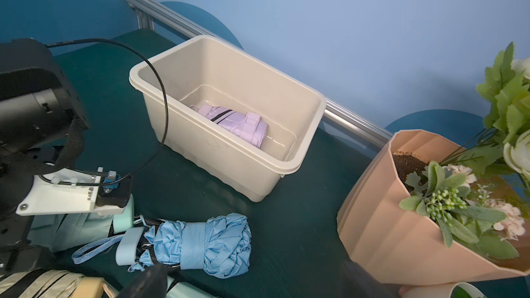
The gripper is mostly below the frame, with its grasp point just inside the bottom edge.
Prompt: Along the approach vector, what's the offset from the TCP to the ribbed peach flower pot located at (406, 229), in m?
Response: Close to 0.141 metres.

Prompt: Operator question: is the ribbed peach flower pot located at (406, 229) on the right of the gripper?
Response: Yes.

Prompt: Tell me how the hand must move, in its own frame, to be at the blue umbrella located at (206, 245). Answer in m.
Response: The fingertips will meet the blue umbrella located at (206, 245) after a gripper-frame move of 0.061 metres to the left, 0.141 metres down and 0.150 metres forward.

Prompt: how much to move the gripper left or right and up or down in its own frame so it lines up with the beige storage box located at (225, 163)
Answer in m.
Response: To center the beige storage box located at (225, 163) on the tool axis, the gripper moves 0.043 metres to the left and 0.075 metres down.

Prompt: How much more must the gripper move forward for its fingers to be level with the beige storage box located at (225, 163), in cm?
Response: It's 25.4 centimetres.

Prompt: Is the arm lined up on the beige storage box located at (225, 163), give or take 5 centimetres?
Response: No.

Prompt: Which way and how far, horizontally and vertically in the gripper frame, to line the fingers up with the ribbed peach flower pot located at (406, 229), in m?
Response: It's 0.196 metres to the right and 0.104 metres down in the gripper's frame.

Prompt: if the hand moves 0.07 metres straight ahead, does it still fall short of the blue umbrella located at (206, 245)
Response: Yes.

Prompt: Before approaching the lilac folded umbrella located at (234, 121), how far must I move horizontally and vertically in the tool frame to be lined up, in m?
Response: To center the lilac folded umbrella located at (234, 121) on the tool axis, the gripper moves 0.036 metres to the left and 0.049 metres down.

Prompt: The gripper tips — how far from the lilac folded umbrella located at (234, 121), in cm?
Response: Close to 39.2 centimetres.

